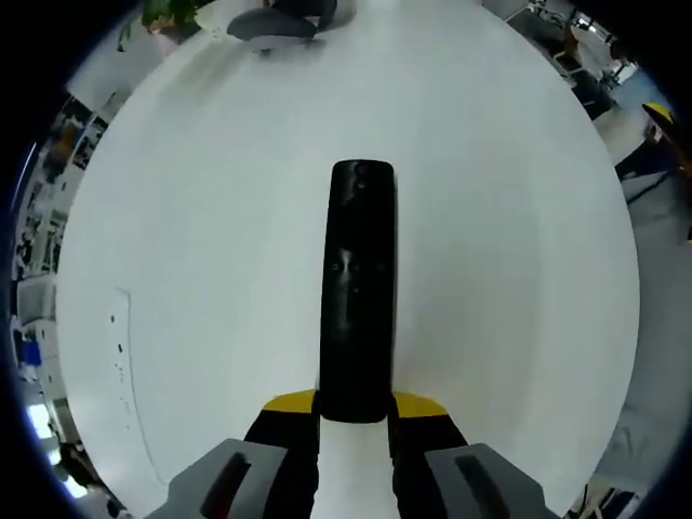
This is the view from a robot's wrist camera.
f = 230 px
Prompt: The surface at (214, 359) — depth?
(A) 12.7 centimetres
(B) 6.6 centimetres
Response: A

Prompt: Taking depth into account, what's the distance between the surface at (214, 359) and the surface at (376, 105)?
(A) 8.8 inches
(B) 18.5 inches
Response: A

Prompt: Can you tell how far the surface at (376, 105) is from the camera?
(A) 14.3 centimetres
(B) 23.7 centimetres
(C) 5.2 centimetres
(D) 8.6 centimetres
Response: A

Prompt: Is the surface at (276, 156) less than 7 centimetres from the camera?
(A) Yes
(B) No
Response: B

